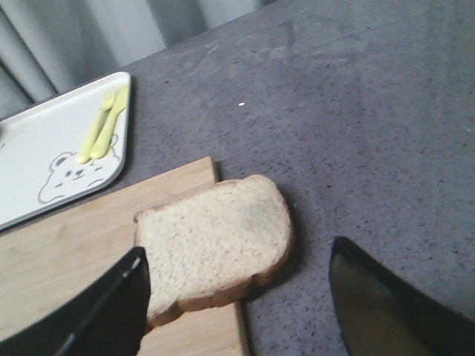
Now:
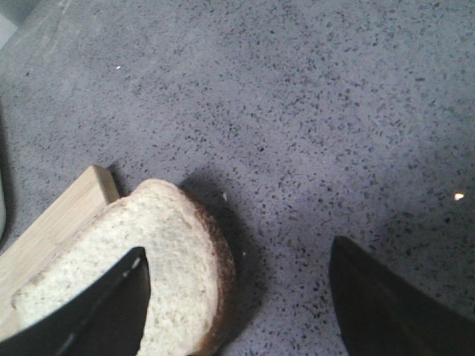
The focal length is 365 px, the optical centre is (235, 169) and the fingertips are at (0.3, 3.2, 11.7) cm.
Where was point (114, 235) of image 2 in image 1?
[224, 198]
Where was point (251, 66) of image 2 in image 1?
[338, 136]
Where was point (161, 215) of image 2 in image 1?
[259, 197]
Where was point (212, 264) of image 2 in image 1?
[287, 231]
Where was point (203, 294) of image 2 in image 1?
[276, 245]
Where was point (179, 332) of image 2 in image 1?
[255, 260]
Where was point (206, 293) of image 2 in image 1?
[279, 245]
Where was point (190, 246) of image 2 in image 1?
[274, 218]
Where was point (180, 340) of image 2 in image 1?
[255, 265]
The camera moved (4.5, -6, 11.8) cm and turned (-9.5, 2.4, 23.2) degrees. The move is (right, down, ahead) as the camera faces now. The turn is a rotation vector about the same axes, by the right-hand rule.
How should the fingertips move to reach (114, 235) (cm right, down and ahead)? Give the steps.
In image 1: (224, 198)
Lens distortion: small
Corrected for the turn = (224, 198) rotated by (9.5, -2.4, -23.2) degrees = (209, 144)
Shift in x = 209 - 114 = 95 px
Pixels from centre = 209 - 235 = -26 px
Depth = (focal length * move right - pixels from centre * move ahead) / shift = (365 * 4.5 - (-26) * 11.8) / 95 = (1642.5 - (-306.8)) / 95 = 1949.3 / 95 = 20.5 cm
Right of the camera = (x - centre x) * depth / focal length = (114 - 235) * 20.5 / 365 = -6.8 cm
Down from the camera = (y - centre y) * depth / focal length = (235 - 169) * 20.5 / 365 = 3.7 cm
Offset = (right, down, depth) - fingertips = (-6.8, 3.7, 20.5) - (0.3, 3.2, 11.7) = (-7.1, 0.5, 8.8) cm
Between the fingers? no
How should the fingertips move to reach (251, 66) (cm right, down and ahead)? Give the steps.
In image 1: (338, 136)
Lens distortion: small
Corrected for the turn = (338, 136) rotated by (9.5, -2.4, -23.2) degrees = (291, 39)
Shift in x = 291 - 251 = 40 px
Pixels from centre = 291 - 235 = 56 px
Depth = (focal length * move right - pixels from centre * move ahead) / shift = (365 * 4.5 - 56 * 11.8) / 40 = (1642.5 - 660.8) / 40 = 981.7 / 40 = 24.5 cm
Right of the camera = (x - centre x) * depth / focal length = (251 - 235) * 24.5 / 365 = 1.1 cm
Down from the camera = (y - centre y) * depth / focal length = (66 - 169) * 24.5 / 365 = -6.9 cm
Offset = (right, down, depth) - fingertips = (1.1, -6.9, 24.5) - (0.3, 3.2, 11.7) = (0.8, -10.1, 12.8) cm
Between the fingers? no
